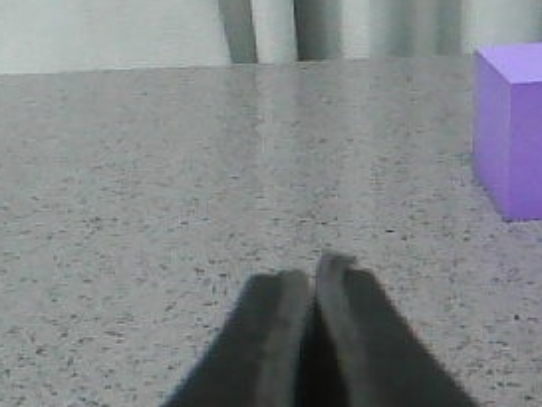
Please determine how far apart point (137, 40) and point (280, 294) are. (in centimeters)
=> approx 56.2 centimeters
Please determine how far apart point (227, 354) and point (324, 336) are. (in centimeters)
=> approx 1.4 centimeters
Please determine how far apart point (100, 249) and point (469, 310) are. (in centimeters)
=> approx 15.2 centimeters
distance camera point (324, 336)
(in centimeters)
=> It's about 10.6 centimeters away.
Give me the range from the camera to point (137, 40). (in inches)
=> It's about 25.7 inches away.
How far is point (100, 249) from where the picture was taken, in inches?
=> Looks like 15.7 inches.
